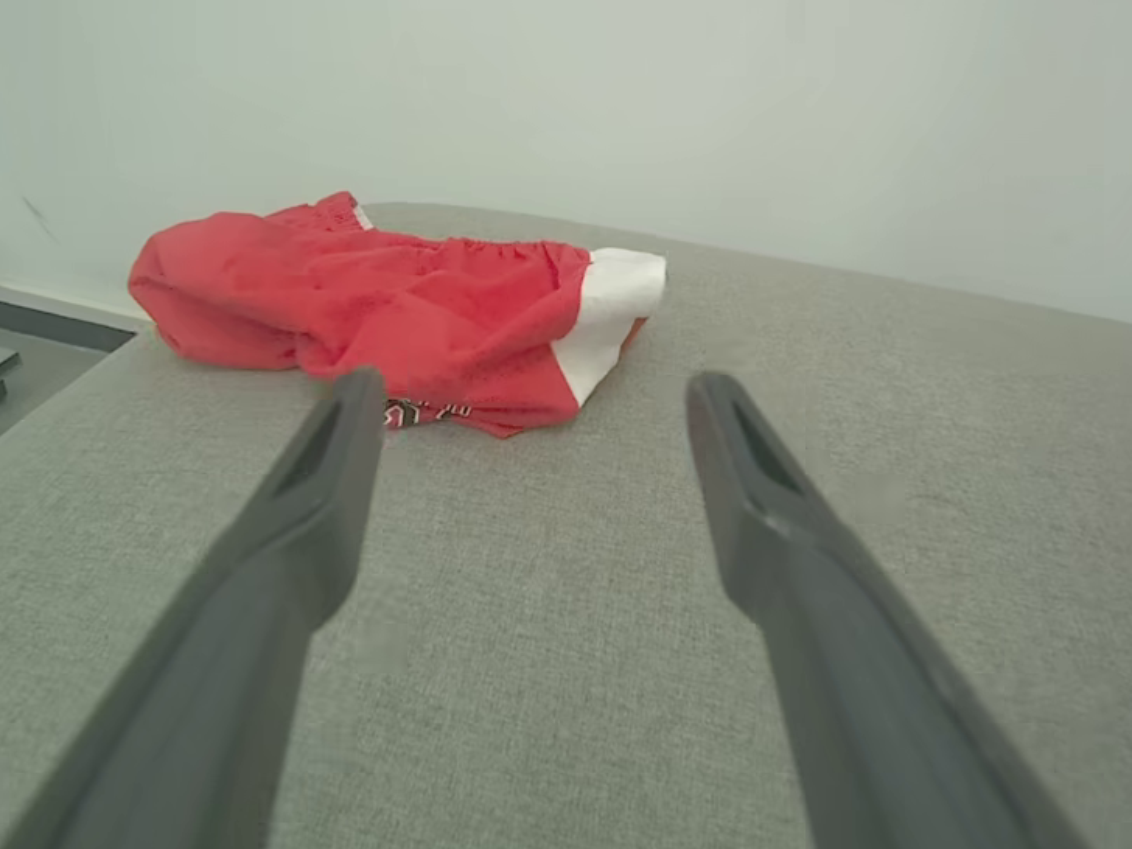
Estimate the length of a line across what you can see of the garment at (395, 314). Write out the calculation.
Actual size ≈ 22.9 cm
Edge pixels: (138, 262), (616, 359)
Size in pixels = √((616 - 138)² + (359 - 262)²) = 488 px
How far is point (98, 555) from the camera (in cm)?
25.7
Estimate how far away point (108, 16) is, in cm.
73.5
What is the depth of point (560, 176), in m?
0.696
